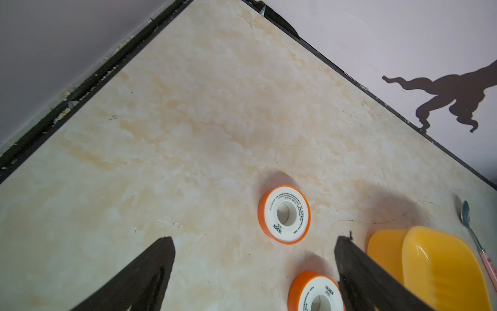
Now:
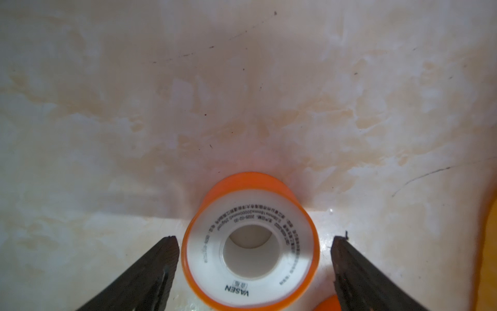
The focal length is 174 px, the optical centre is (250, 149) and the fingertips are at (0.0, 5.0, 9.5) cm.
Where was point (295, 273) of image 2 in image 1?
[299, 230]
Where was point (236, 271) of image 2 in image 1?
[279, 219]
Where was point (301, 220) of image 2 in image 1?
[306, 208]
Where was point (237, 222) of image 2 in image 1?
[286, 198]
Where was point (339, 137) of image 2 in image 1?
[316, 191]
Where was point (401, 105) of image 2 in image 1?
[336, 188]
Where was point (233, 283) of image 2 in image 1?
[277, 224]
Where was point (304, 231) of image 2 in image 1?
[305, 213]
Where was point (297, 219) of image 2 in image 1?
[304, 207]
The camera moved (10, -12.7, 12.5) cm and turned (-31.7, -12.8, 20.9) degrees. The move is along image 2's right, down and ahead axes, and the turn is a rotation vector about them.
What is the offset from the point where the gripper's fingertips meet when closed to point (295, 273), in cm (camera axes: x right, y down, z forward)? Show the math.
In image 1: (299, 230)
Lens distortion: small
Without the rotation = (299, 230) rotated by (31.7, 12.8, -20.9) degrees = (349, 102)
Shift in y = 102 − 273 = -171 px
Pixels from centre = 102 − 149 = -47 px
Depth = (focal length × move down − pixels from centre × move ahead) ÷ shift = (174 × (-12.7) − (-47) × 12.5) ÷ (-171) = (-2209.8 − (-587.5)) ÷ (-171) = -1622.3 ÷ (-171) = 9.5 cm
Right of the camera ≈ 2.5 cm
Down from the camera ≈ 6.3 cm
Offset = (right, down, depth) − fingertips = (2.5, 6.3, 9.5) − (0.0, 5.0, 9.5) = (2.5, 1.3, 0.0) cm
Is that point where the fingertips would close? maybe
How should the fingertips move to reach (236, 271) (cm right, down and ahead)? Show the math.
In image 1: (279, 219)
Lens distortion: small
Without the rotation = (279, 219) rotated by (31.7, 12.8, -20.9) degrees = (325, 99)
Shift in y = 99 − 271 = -172 px
Pixels from centre = 99 − 149 = -50 px
Depth = (focal length × move down − pixels from centre × move ahead) ÷ shift = (174 × (-12.7) − (-50) × 12.5) ÷ (-172) = (-2209.8 − (-625)) ÷ (-172) = -1584.8 ÷ (-172) = 9.2 cm
Right of the camera ≈ -0.7 cm
Down from the camera ≈ 6.0 cm
Offset = (right, down, depth) − fingertips = (-0.7, 6.0, 9.2) − (0.0, 5.0, 9.5) = (-0.7, 1.0, -0.3) cm
Is that point where the fingertips would close? yes
